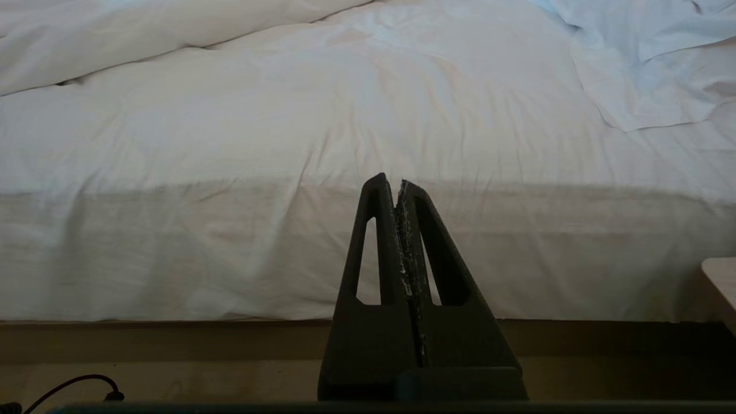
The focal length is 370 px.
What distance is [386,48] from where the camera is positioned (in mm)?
570

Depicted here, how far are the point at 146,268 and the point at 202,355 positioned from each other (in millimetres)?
405

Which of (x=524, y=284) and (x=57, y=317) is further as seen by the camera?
(x=57, y=317)

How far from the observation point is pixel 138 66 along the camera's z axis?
543mm

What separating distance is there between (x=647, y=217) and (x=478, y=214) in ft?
0.616

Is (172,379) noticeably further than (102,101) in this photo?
Yes

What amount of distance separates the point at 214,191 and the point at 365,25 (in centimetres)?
43.0

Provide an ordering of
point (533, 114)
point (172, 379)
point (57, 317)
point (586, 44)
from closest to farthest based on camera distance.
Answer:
point (533, 114) → point (57, 317) → point (586, 44) → point (172, 379)

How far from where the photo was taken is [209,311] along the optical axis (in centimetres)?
48.5

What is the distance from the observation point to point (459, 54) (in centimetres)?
54.3

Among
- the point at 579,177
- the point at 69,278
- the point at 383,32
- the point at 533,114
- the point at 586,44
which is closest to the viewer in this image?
the point at 579,177

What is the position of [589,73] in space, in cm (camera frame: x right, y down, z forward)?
(28.6, -17.3, 47.9)

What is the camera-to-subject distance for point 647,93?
43.4 cm

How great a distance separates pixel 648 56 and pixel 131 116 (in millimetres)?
635

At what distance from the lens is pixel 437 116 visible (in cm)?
42.2

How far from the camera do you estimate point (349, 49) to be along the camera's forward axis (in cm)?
57.1

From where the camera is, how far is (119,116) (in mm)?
452

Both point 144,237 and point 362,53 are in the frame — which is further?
point 362,53

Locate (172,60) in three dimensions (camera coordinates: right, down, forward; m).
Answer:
(-0.298, -0.220, 0.557)

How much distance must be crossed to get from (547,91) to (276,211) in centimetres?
35.4

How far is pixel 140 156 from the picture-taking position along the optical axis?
16.12 inches

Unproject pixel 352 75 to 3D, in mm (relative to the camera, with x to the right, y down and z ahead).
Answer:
(-23, -176, 498)

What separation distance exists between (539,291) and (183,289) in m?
0.447
